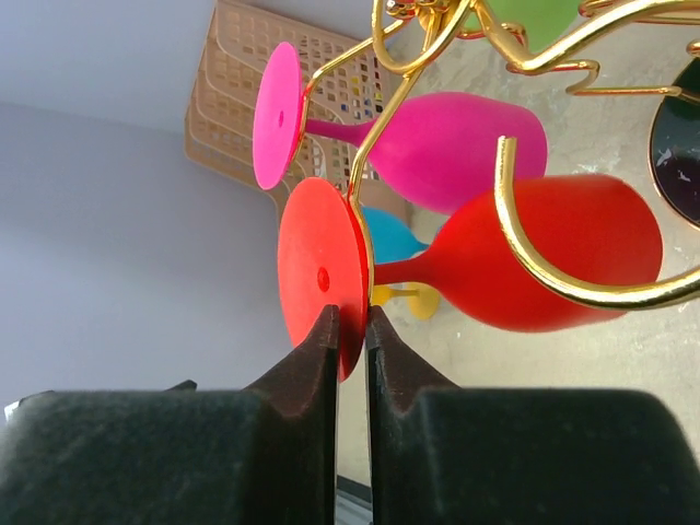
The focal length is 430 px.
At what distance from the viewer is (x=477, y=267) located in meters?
0.162

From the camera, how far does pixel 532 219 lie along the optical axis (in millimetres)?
161

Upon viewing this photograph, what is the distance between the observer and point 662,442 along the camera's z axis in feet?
0.105

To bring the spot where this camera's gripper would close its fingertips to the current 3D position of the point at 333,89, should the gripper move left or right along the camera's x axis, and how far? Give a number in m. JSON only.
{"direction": "left", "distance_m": 0.035}

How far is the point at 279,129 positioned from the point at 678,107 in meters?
0.295

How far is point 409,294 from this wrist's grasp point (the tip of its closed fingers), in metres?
0.458

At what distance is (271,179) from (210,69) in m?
0.515

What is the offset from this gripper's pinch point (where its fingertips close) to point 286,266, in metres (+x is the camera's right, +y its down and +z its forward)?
(-0.030, -0.017, 0.037)

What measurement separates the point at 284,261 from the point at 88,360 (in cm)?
70.5

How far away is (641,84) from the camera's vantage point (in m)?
0.355

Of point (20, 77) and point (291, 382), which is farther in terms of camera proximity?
point (20, 77)

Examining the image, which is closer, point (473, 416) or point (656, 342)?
point (473, 416)

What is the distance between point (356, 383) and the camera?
30.57 inches

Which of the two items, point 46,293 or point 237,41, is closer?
point 237,41

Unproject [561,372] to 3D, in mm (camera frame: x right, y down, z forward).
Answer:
(198, 101, 413)

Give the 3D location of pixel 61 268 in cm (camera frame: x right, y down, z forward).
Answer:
(-51.3, 0.0, 73.7)

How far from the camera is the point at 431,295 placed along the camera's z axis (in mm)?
584

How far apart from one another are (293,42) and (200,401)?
2.251 ft

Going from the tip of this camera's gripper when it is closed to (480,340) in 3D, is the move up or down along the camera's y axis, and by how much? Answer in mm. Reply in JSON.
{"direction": "down", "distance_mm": 70}

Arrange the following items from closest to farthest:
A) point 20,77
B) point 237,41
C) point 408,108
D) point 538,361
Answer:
point 408,108 → point 538,361 → point 237,41 → point 20,77

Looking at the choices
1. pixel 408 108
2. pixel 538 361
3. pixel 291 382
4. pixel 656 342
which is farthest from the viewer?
pixel 538 361

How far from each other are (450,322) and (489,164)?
331mm

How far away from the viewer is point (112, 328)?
752 millimetres

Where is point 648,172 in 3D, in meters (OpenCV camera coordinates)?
(0.239, -0.079, 0.349)

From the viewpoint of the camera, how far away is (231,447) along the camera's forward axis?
32mm

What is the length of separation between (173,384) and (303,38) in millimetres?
627

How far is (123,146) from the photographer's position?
0.835 metres
